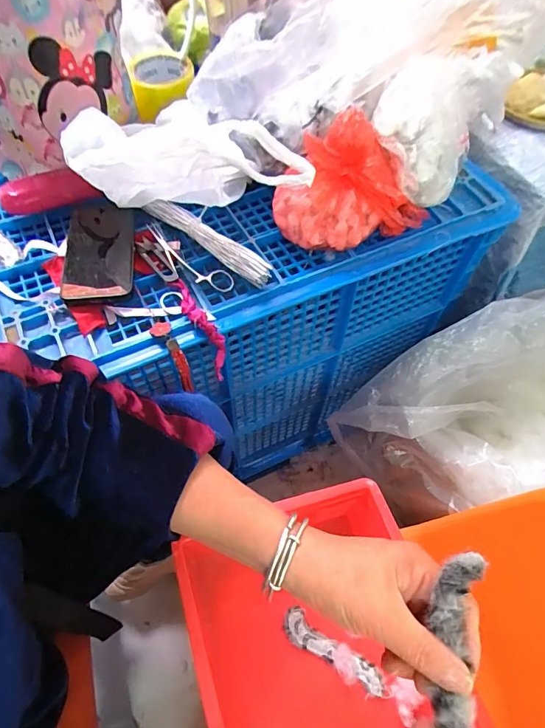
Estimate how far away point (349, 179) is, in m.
0.415
